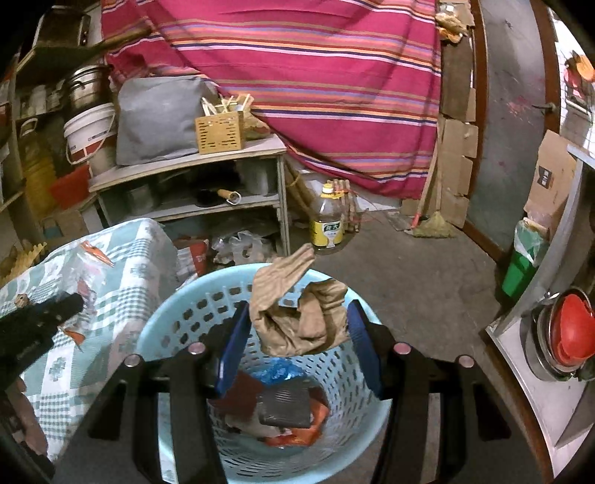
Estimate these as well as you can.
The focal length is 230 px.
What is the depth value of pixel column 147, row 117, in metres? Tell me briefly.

It's roughly 0.589 metres from the lens.

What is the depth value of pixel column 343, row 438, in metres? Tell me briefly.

It's roughly 0.150 metres from the lens.

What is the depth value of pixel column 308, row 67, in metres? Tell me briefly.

It's roughly 0.801 metres from the lens.

